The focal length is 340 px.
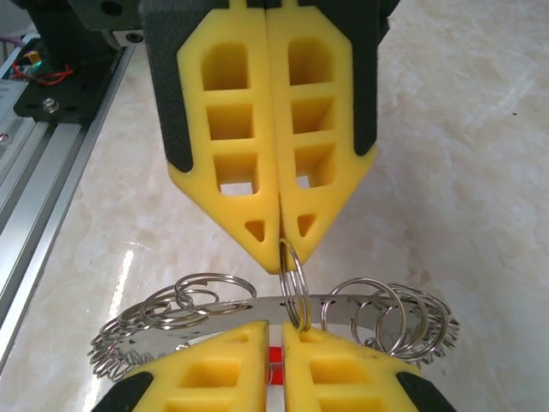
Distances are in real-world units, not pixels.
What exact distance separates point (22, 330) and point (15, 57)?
12.14 inches

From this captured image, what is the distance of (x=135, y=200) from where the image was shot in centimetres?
27.5

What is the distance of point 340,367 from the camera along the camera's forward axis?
0.072 metres

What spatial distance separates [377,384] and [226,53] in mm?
75

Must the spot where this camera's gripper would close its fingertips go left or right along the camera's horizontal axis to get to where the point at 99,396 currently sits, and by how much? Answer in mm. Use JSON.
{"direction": "left", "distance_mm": 104}

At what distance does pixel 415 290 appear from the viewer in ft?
0.755

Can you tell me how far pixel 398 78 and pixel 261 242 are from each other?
381 mm

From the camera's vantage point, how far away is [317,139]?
0.082 m

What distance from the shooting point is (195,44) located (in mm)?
73

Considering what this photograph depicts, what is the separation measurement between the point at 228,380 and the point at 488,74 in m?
0.487

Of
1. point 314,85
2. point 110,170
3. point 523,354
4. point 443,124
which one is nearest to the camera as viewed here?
point 314,85

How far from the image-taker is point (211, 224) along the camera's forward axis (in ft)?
0.878

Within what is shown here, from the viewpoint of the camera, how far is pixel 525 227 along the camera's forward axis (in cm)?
28.9

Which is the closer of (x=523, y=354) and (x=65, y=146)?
(x=523, y=354)

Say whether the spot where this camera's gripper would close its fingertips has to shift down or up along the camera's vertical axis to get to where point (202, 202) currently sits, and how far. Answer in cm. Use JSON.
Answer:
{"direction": "up", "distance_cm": 3.7}

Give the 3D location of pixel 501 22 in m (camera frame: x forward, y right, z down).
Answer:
(0.494, 0.335, -0.276)

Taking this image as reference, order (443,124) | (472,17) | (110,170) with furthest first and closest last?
(472,17), (443,124), (110,170)

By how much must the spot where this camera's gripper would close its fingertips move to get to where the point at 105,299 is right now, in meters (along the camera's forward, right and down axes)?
(0.136, -0.116, 0.026)

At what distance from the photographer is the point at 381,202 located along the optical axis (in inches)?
11.49

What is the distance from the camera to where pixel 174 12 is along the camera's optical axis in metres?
0.071

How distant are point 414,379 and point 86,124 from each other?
34.8 centimetres

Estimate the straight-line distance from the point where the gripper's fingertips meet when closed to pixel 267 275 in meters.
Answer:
0.154

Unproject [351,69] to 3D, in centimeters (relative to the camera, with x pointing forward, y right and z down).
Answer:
(7.9, 1.8, -3.3)

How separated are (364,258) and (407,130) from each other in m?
0.163

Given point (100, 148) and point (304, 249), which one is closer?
point (304, 249)

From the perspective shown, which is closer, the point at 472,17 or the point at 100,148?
the point at 100,148

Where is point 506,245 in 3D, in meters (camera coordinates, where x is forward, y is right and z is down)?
(0.277, 0.192, 0.030)
